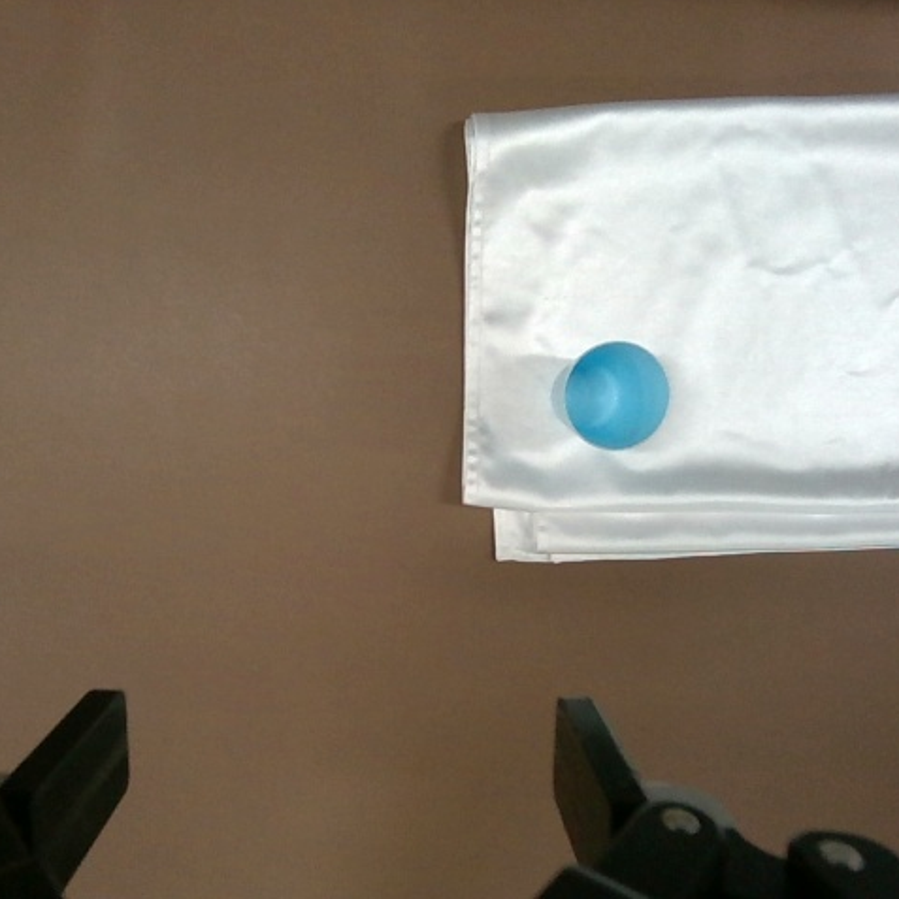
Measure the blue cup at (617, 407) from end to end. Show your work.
True size ≈ 7.7 cm
Edge pixels: (617, 342), (617, 449)
Size in pixels = 449 − 342 = 107 px
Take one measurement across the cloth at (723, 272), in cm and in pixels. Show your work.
True size ≈ 35.6 cm
Edge pixels: (719, 101), (731, 551)
Size in pixels = √((731 − 719)² + (551 − 101)²) = 450 px
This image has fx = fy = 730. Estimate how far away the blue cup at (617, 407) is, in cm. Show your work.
Depth = focal length × true size ÷ size in pixels = 730 × 7.7 ÷ 107 = 52.5 cm
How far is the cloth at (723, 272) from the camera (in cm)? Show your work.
Depth = focal length × true size ÷ size in pixels = 730 × 35.6 ÷ 450 = 57.8 cm
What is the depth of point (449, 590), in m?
0.61
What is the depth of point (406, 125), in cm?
58.1
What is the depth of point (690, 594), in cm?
60.3
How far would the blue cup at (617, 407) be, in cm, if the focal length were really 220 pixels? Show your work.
Depth = focal length × true size ÷ size in pixels = 220 × 7.7 ÷ 107 = 15.8 cm
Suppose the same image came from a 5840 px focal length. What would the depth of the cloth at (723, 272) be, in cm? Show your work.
Depth = focal length × true size ÷ size in pixels = 5840 × 35.6 ÷ 450 = 462.0 cm
